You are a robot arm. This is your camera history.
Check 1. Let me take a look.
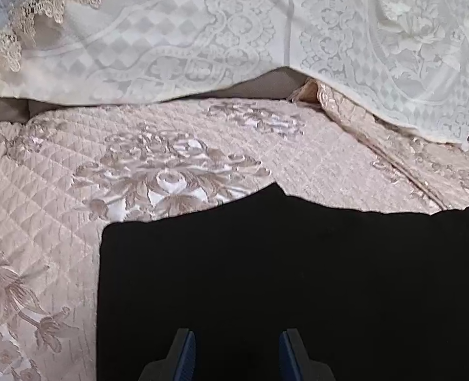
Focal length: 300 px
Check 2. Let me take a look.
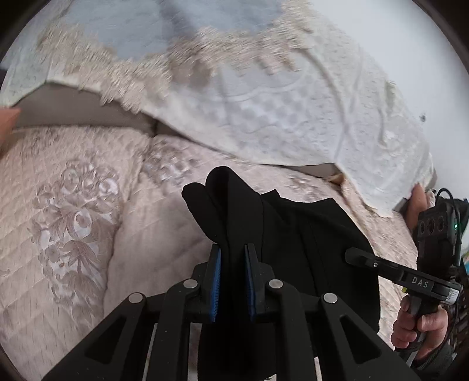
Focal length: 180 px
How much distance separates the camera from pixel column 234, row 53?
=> 28 cm.
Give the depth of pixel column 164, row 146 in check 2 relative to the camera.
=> 36 cm.
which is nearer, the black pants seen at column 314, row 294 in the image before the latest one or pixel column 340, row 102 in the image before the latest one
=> The black pants seen at column 314, row 294 in the image before the latest one.
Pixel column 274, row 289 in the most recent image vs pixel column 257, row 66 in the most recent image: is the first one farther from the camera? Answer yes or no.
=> No.
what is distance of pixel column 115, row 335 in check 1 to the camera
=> 14 cm.
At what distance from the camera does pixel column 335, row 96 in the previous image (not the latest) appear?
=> 54 cm.
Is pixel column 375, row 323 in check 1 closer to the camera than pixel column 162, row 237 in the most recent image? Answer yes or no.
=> Yes.
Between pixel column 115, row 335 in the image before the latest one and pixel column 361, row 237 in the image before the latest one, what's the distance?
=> 20 cm.
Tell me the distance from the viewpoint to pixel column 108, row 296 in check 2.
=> 14 cm.
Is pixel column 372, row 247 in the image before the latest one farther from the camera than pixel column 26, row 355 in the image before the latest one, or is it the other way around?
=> Pixel column 372, row 247 in the image before the latest one.
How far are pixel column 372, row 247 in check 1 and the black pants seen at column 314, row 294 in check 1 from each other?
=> 8 cm.
